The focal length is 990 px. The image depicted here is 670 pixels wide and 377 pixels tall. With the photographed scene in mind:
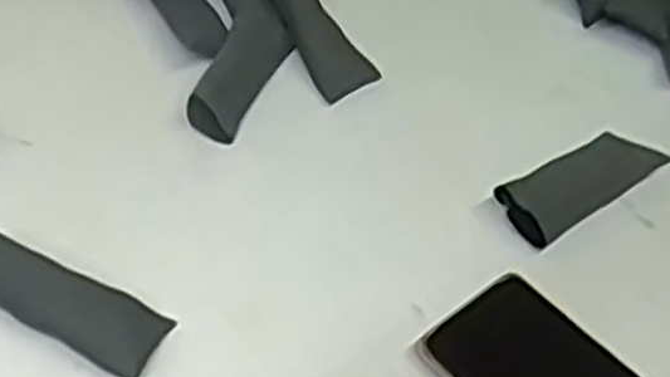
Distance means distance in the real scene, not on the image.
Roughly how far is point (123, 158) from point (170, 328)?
4.52 inches

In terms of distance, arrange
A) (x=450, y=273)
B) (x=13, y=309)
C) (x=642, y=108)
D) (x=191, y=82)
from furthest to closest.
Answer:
1. (x=642, y=108)
2. (x=191, y=82)
3. (x=450, y=273)
4. (x=13, y=309)

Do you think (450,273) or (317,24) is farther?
(317,24)

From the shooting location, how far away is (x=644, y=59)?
0.667 meters

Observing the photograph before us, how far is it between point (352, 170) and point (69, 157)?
0.162 meters

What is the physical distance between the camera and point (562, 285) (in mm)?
528

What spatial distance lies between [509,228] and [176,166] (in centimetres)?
18.7

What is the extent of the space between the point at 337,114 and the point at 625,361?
0.212m

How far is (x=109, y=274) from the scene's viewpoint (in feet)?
1.647

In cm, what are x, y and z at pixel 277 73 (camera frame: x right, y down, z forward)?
(-3.6, -7.1, 60.9)

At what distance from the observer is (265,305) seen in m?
0.506

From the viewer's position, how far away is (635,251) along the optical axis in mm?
560

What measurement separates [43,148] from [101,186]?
1.65 inches

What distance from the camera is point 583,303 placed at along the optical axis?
52.2 cm

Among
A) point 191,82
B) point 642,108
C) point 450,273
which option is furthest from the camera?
point 642,108

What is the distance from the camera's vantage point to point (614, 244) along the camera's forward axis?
0.561m

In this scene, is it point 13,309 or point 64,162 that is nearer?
point 13,309

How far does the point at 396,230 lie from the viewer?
55.4 cm

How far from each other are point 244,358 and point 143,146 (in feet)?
0.481

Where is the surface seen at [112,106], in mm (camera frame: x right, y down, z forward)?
(-130, -48, 567)

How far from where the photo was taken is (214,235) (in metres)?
0.528

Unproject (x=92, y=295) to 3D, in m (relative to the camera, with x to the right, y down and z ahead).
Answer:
(-0.117, 0.052, 0.469)
